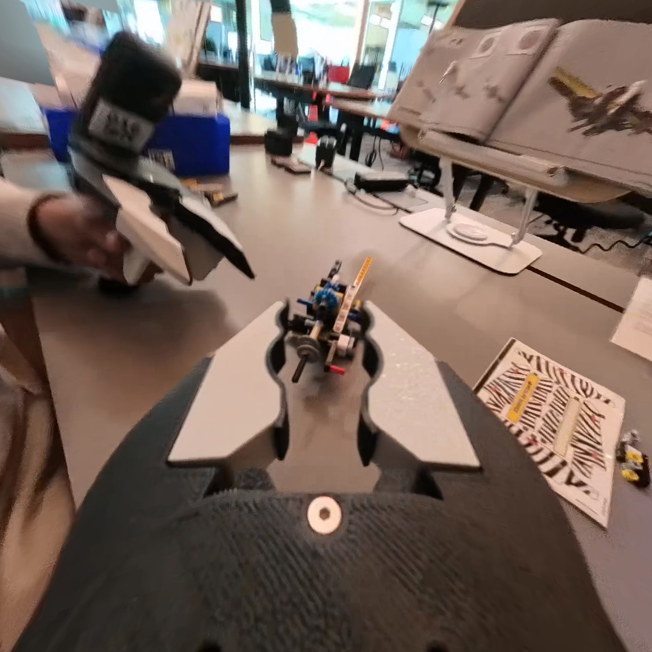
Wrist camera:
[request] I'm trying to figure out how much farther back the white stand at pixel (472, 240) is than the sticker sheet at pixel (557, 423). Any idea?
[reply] 9.9 inches
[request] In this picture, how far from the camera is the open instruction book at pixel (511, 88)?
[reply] 13.2 inches
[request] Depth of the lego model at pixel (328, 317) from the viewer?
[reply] 9.2 inches
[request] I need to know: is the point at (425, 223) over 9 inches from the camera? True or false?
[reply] true
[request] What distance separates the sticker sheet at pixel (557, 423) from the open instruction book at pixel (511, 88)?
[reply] 15.3 inches
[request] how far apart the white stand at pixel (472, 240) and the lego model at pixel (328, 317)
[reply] 15.2 inches
